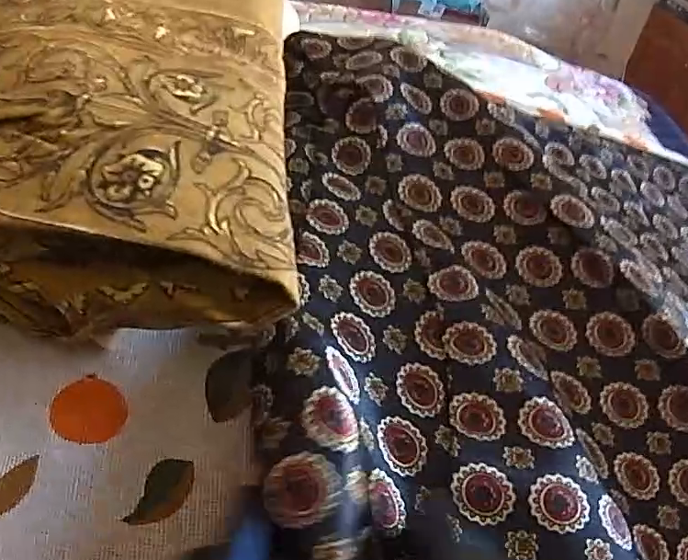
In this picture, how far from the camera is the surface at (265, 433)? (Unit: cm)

12.5

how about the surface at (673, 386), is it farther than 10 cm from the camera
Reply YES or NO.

YES

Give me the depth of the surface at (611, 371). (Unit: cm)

16.5

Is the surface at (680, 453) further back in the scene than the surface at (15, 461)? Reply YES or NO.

YES

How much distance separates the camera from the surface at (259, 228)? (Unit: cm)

13.5

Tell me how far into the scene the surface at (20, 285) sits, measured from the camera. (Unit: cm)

13.2

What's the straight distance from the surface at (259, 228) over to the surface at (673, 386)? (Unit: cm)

13.5

